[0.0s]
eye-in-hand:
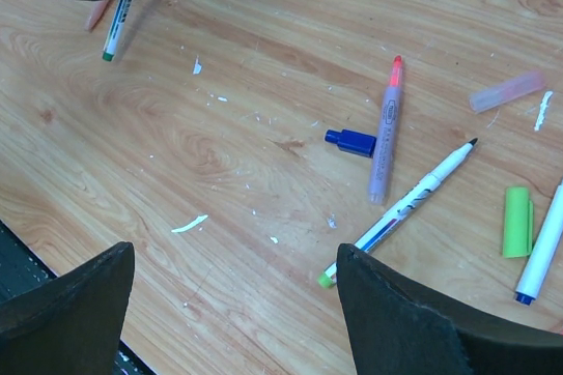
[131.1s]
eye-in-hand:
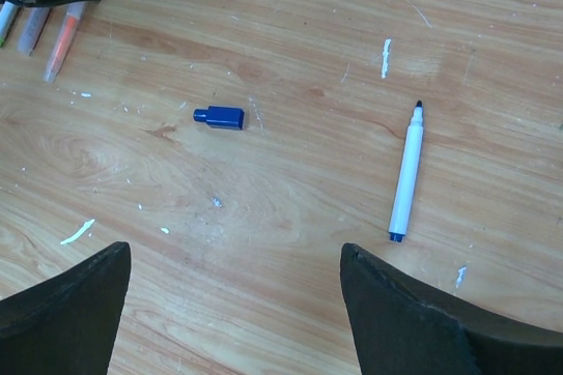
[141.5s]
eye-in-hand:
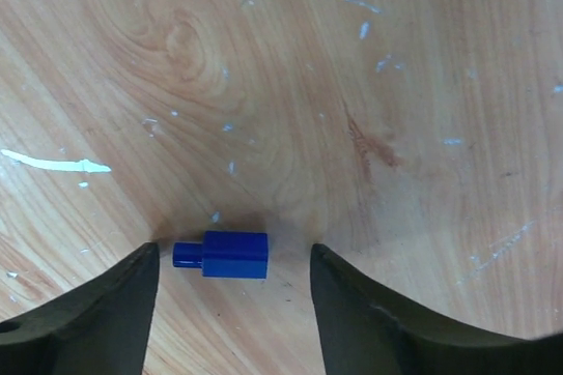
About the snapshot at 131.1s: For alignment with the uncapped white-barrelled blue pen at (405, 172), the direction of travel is right.
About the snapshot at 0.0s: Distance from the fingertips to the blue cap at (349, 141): 16cm.
